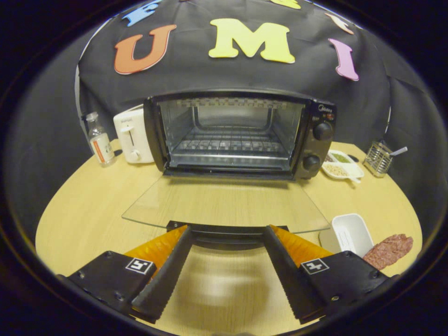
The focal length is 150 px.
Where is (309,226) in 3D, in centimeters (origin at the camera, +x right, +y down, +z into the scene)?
(13.7, 11.0, 19.6)

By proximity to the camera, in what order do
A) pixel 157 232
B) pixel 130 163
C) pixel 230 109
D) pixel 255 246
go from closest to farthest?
pixel 255 246 → pixel 157 232 → pixel 130 163 → pixel 230 109

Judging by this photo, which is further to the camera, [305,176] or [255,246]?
[305,176]

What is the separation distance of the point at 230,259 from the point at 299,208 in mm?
159

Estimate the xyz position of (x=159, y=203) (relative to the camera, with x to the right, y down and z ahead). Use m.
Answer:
(-0.118, 0.073, 0.249)

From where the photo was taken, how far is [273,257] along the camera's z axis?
99 mm

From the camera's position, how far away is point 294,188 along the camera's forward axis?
0.283 m

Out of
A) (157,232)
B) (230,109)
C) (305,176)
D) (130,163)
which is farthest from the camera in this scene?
(230,109)

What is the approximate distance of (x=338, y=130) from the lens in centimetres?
55.0

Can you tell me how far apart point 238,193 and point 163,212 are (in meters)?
0.141

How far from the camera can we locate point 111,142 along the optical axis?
0.552 metres

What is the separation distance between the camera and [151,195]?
267mm

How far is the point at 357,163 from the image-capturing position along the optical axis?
36.0 centimetres

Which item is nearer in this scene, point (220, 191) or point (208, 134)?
point (220, 191)

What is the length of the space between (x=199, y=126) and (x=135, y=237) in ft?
1.300

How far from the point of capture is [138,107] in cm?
35.6

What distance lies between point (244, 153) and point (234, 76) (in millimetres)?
391

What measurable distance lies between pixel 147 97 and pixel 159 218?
239 millimetres

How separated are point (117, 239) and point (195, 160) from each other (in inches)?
9.19

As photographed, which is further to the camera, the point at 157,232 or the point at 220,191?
the point at 220,191

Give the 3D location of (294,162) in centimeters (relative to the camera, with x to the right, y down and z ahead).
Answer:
(13.7, -1.3, 27.1)

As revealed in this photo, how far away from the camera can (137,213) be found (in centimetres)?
22.2

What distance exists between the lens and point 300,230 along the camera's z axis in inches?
7.62
